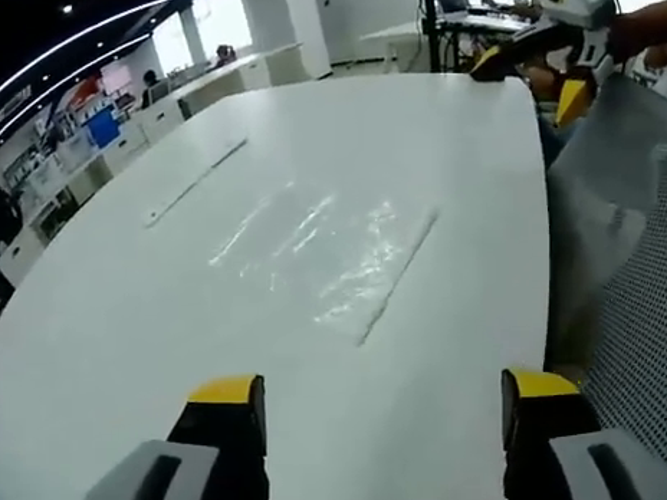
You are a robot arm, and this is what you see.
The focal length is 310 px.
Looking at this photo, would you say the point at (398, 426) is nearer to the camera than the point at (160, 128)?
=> yes
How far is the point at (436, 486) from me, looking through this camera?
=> about 14.0 cm
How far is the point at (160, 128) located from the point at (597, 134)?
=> about 268.8 cm
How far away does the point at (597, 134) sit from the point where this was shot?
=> about 21.9 cm
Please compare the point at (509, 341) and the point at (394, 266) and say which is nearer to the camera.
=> the point at (509, 341)
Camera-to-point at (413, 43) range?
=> about 189.5 cm
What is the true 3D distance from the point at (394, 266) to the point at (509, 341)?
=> about 12.5 cm
